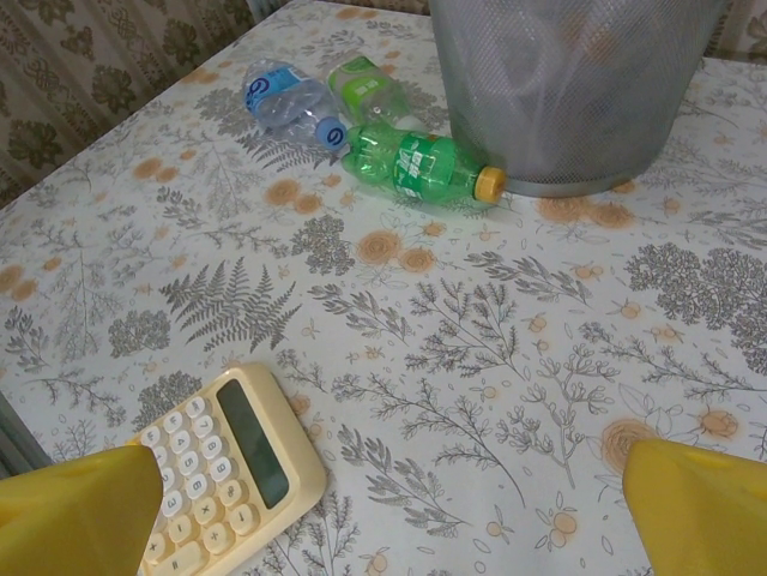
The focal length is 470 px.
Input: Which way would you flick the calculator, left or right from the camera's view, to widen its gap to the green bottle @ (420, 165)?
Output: Left.
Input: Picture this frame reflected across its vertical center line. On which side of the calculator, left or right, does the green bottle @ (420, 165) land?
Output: Left.
